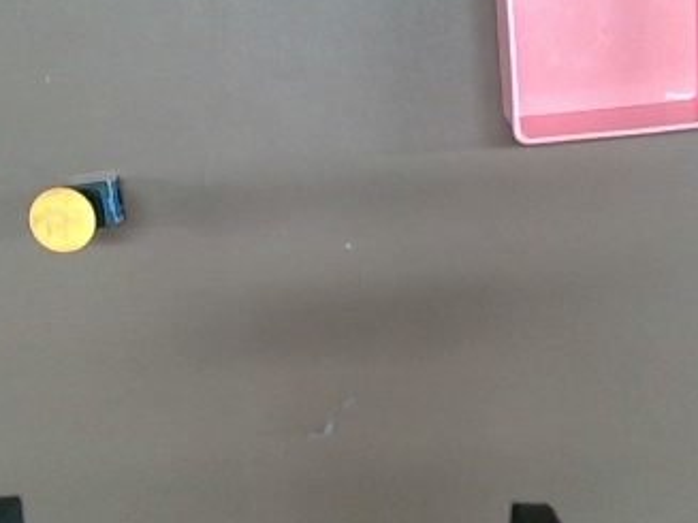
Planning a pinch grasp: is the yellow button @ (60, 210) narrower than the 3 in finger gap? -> Yep
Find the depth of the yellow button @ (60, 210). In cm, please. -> About 48.6 cm
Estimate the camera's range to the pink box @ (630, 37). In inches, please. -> About 21.1 in
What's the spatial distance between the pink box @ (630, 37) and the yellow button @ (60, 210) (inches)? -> About 14.8 in
